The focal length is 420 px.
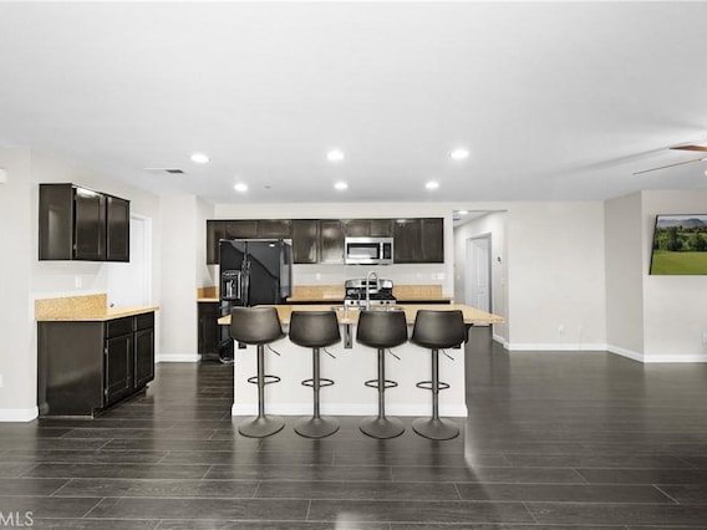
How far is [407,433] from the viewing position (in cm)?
336

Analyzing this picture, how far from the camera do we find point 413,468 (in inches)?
109

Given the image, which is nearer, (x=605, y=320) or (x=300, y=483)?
(x=300, y=483)

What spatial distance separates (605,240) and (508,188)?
7.23ft

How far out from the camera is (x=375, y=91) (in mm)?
2580

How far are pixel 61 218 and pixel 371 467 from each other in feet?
11.3

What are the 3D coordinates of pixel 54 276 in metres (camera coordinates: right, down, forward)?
(-2.86, 0.11, 4.03)

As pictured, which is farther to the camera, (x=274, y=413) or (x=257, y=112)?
(x=274, y=413)

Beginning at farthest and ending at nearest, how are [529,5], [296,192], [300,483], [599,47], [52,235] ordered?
[296,192] > [52,235] > [300,483] > [599,47] > [529,5]

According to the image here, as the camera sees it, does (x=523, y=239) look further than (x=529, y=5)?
Yes

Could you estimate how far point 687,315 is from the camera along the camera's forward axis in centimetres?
583

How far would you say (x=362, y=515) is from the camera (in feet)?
7.35

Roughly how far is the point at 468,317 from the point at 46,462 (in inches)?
128

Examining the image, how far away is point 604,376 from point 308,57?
194 inches

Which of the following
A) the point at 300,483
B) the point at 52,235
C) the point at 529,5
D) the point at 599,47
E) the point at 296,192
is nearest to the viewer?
the point at 529,5

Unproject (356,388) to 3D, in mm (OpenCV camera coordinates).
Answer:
(26, 1129, 3858)

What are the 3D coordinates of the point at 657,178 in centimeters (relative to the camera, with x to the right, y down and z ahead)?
(364, -104, 507)

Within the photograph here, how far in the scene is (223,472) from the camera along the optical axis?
272cm

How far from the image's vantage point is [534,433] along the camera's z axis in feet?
10.9

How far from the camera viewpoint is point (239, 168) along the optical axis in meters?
4.48

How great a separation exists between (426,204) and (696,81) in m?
4.35

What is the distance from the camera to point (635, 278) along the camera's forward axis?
5.96 metres

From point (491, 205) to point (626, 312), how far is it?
2.49 meters
